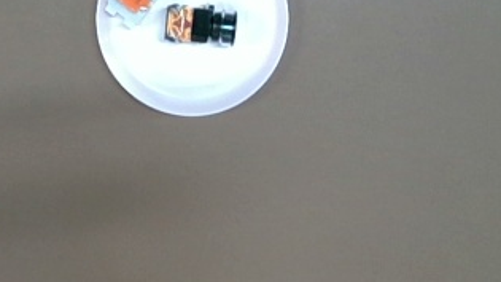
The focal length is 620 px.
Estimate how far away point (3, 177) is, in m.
0.64
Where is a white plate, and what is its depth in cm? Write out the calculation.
Location: (182, 78)
Endpoints: (96, 19), (287, 19)
Size in the image = 287 - 96 = 191 px
True size: about 18.4 cm
Distance = focal length * true size / size in the image = 620 * 18.4 / 191 = 59.7 cm
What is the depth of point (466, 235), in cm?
62.6
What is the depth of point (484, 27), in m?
0.59
